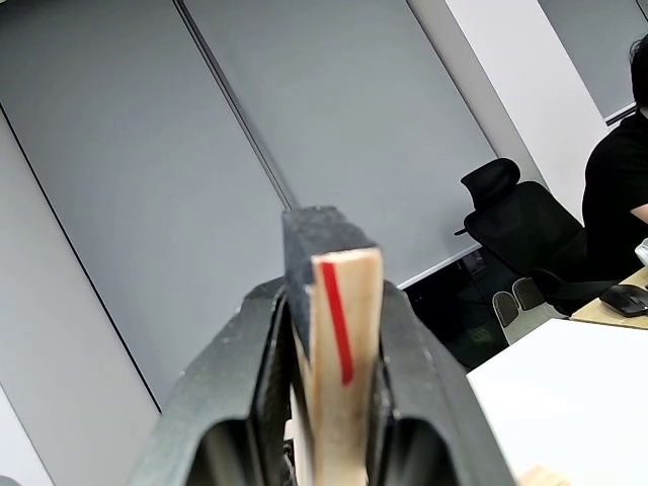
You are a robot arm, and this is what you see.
Input: How far is pixel 23,242 from me, looking through this camera? Tell me briefly.
Output: Maybe 41.3 in.
Input: Is pixel 514,115 more than 80 in from where the picture was taken? Write 1 for yes and 0 for no.
Output: 0
Input: How far off is pixel 514,115 from pixel 551,208? Tell me briefly.
Output: Around 17.8 in, point to point.
Input: Does pixel 382,332 sit beyond the 2 in mark from the camera? Write 1 for yes and 0 for no.
Output: 1
Input: Which is more close to camera, pixel 330,426 or pixel 551,208? Tell me briefly.
Output: pixel 330,426
Input: Given pixel 397,442 and pixel 543,185, return the one closer to the camera. Tell me briefly.
Output: Should be pixel 397,442.
Input: How far would I have to move to get from pixel 330,426 to pixel 397,442 in a straight line? Answer in a sentence.
Output: I'd say 0.8 in.
